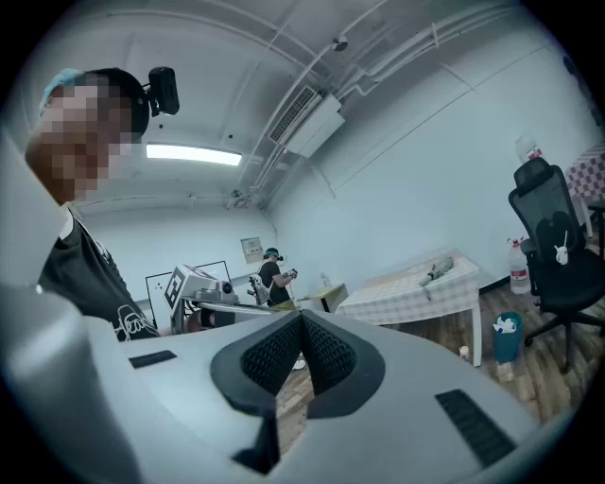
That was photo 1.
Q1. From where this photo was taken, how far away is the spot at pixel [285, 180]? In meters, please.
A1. about 2.99 m

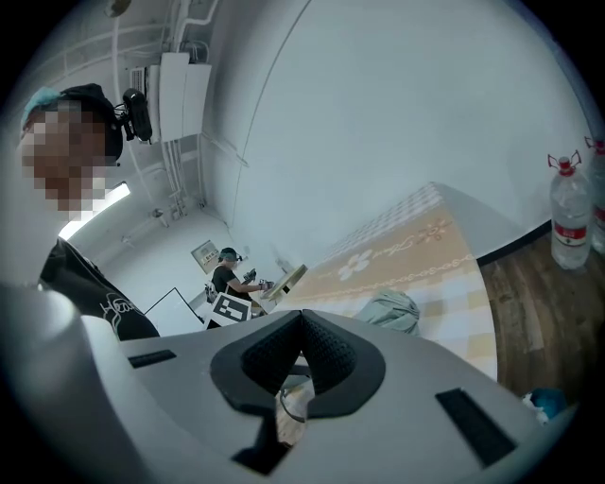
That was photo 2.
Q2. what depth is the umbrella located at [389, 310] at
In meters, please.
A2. about 0.18 m

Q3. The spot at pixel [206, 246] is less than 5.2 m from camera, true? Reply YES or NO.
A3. YES

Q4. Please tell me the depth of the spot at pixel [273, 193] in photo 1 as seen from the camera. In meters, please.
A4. about 3.25 m

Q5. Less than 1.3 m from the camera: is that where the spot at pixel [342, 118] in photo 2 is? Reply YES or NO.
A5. YES

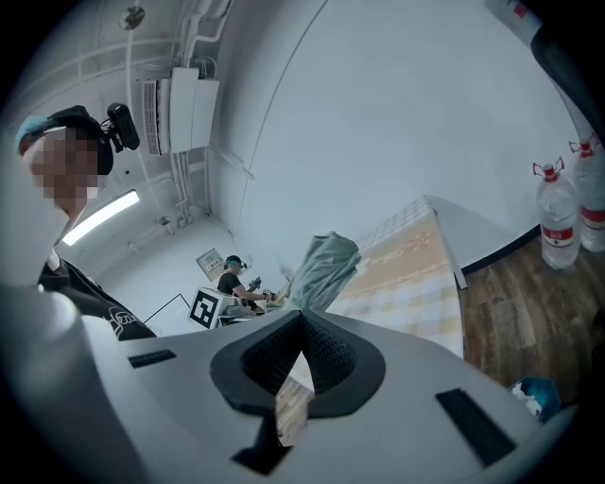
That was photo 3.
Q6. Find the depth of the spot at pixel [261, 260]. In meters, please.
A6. about 2.68 m

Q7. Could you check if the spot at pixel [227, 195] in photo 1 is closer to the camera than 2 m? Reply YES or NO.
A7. NO

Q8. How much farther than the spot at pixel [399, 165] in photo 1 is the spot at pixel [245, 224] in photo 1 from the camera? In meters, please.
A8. about 1.63 m

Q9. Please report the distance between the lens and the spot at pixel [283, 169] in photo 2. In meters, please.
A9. about 1.23 m

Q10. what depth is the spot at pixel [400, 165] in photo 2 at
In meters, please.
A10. about 0.68 m

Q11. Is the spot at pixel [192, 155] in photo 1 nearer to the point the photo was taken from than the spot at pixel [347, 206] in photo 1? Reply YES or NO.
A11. YES

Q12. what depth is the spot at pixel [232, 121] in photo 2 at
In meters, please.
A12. about 1.25 m

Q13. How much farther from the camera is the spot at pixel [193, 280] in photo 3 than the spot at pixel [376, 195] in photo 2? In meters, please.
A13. 1.42 m

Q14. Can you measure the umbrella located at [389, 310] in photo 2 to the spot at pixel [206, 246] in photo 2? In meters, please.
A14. about 3.17 m

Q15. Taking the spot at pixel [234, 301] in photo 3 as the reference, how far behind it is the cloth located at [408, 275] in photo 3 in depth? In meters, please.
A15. about 0.08 m

